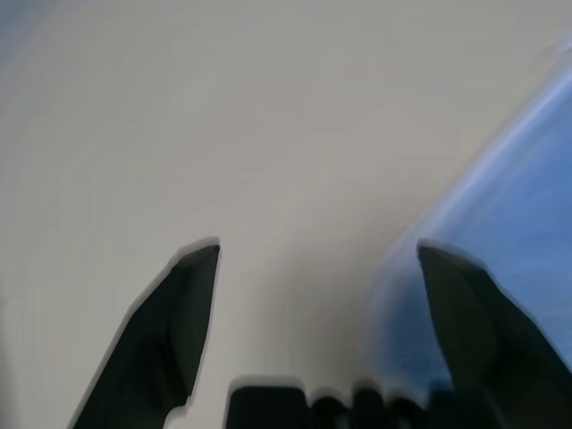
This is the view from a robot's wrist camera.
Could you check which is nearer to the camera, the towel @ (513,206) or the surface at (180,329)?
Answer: The surface at (180,329)
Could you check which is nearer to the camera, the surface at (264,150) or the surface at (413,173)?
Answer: The surface at (413,173)
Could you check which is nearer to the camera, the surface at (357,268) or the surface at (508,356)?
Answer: The surface at (508,356)
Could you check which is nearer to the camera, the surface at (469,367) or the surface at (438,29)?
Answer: The surface at (469,367)
